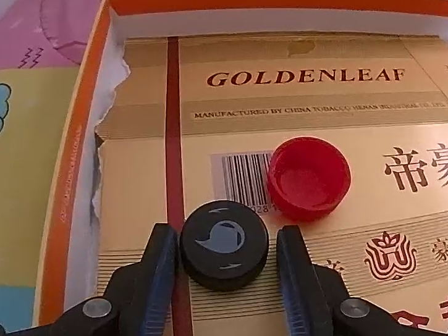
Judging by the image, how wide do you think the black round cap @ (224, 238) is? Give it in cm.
Approximately 2.8cm.

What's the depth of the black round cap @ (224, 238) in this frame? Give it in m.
Approximately 0.119m.

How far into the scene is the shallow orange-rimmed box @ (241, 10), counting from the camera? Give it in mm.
Approximately 211mm.

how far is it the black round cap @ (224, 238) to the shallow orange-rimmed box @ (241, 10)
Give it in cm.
Approximately 14.0cm.

